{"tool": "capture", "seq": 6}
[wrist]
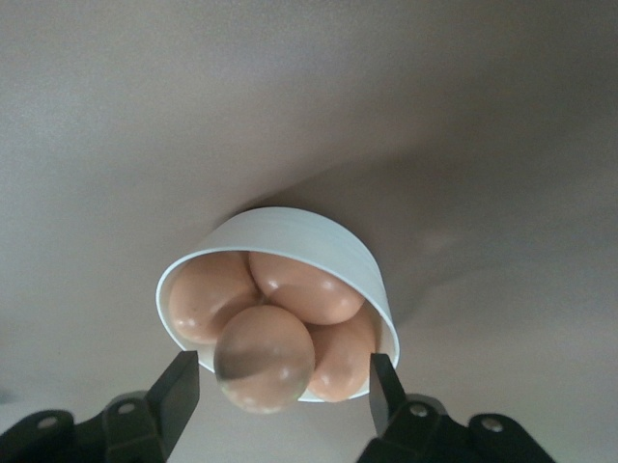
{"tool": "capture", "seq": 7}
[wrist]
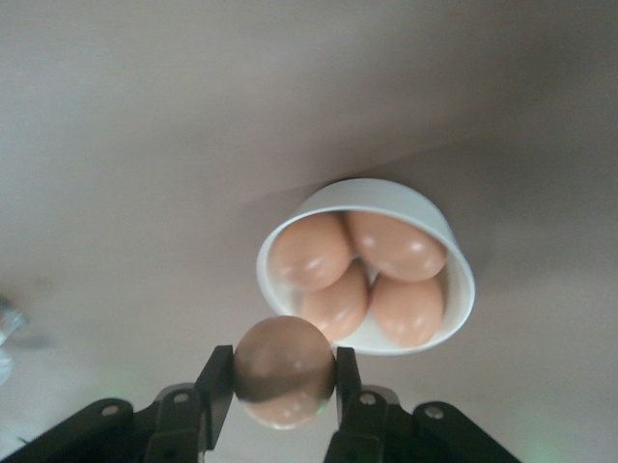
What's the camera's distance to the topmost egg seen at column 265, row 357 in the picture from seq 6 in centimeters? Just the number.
14.5

